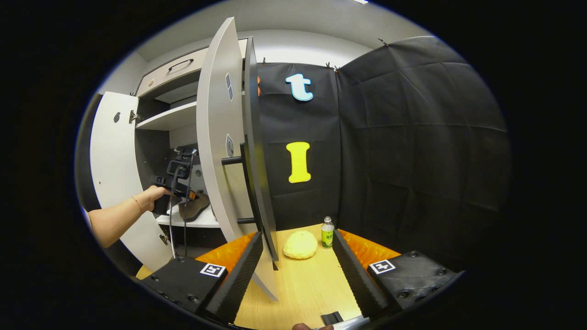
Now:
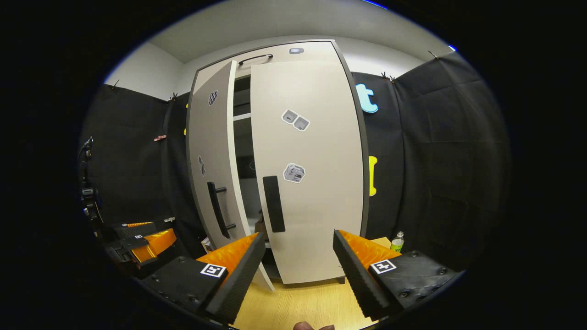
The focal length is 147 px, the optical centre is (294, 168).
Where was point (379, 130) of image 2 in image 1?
[311, 117]
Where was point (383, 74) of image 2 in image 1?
[327, 64]
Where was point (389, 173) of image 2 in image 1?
[324, 159]
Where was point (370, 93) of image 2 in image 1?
[307, 82]
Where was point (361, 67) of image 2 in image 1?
[304, 58]
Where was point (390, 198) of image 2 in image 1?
[328, 183]
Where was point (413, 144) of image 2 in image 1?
[349, 130]
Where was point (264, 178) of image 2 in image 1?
moved
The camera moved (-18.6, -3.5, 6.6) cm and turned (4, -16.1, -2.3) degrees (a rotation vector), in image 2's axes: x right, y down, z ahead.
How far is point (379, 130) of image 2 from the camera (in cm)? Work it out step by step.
In image 1: (311, 117)
Lens distortion: too large to triangulate
Estimated depth ≈ 91.9 cm
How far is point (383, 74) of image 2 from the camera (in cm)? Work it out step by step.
In image 1: (327, 64)
Lens distortion: too large to triangulate
Estimated depth ≈ 88.0 cm
